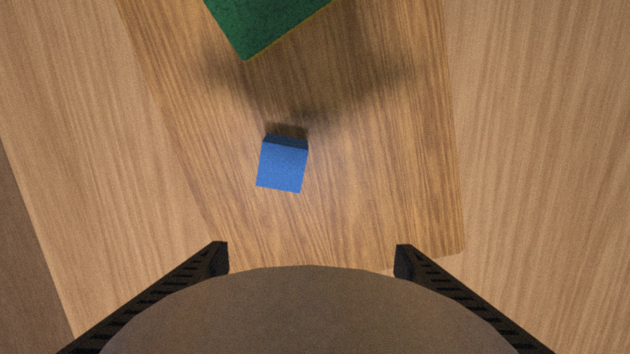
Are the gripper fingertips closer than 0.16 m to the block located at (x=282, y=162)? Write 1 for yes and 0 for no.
1
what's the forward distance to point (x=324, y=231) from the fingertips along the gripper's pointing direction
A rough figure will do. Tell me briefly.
0.15 m in the pointing direction.
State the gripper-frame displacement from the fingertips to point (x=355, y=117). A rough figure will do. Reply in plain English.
0.03 m to the right, 0.03 m up and 0.15 m forward from the fingertips.
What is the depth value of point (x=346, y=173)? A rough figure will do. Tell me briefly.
Close to 0.27 m.
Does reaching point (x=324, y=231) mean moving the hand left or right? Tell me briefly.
Right.
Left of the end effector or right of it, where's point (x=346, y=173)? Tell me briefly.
The answer is right.
